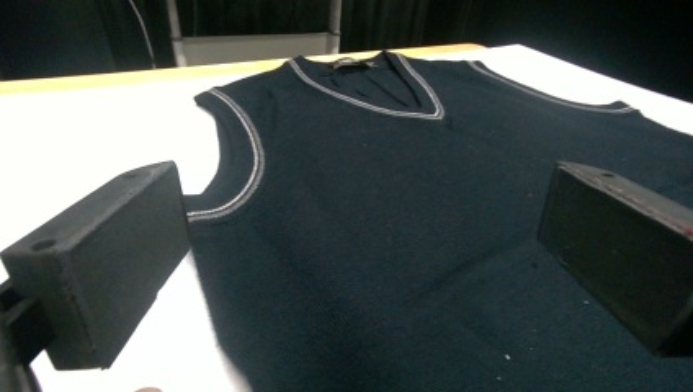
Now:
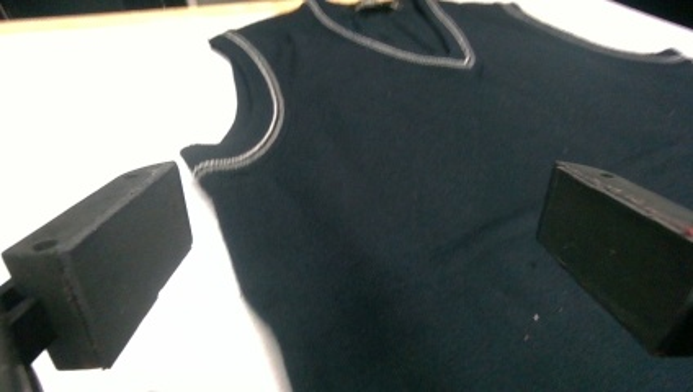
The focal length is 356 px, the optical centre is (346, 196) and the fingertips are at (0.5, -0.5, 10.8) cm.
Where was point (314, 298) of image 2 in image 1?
[289, 344]
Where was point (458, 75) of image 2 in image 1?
[429, 127]
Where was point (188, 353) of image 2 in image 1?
out of view
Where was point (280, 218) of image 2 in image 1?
[258, 265]
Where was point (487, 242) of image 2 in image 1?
[459, 284]
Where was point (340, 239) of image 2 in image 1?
[316, 285]
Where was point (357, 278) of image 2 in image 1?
[331, 323]
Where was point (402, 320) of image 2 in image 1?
[376, 364]
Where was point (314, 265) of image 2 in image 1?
[290, 312]
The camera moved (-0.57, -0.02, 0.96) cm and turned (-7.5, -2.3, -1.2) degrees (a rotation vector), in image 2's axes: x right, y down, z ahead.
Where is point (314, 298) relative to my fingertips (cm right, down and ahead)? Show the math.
Same point in image 1: (289, 344)
Lens distortion: small
Corrected for the turn = (289, 344) rotated by (7.5, 2.3, 1.2) degrees = (303, 290)
Shift in x = 303 - 314 = -11 px
Pixels from centre = 303 - 346 = -43 px
Depth = (focal length × move right - pixels from centre × move ahead) / shift = (356 × (-0.57) - (-43) × 0.96) / (-11) = (-202.92 - (-41.28)) / (-11) = -161.64 / (-11) = 14.7 cm
Right of the camera = (x - centre x) × depth / focal length = (314 - 346) × 14.7 / 356 = -1.3 cm
Down from the camera = (y - centre y) × depth / focal length = (298 - 196) × 14.7 / 356 = 4.2 cm
From the fingertips = (right, down, depth) - fingertips = (-1.3, 4.2, 14.7) - (0.5, -0.5, 10.8) = (-1.8, 4.7, 3.9) cm
Would the fingertips close on that exact spot? no
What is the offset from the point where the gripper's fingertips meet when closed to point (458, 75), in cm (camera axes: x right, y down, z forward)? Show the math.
Same point in image 1: (429, 127)
Lens distortion: small
Corrected for the turn = (429, 127) rotated by (7.5, 2.3, 1.2) degrees = (449, 78)
Shift in x = 449 - 458 = -9 px, too small to triangulate
Depth by eye ≈ 32.8 cm
Right of the camera = (x - centre x) × depth / focal length = (458 - 346) × 32.8 / 356 = 10.3 cm
Down from the camera = (y - centre y) × depth / focal length = (75 - 196) × 32.8 / 356 = -11.1 cm
From the fingertips = (right, down, depth) - fingertips = (10.3, -11.1, 32.8) - (0.5, -0.5, 10.8) = (9.8, -10.6, 22.0) cm
Would the fingertips close on that exact spot? no
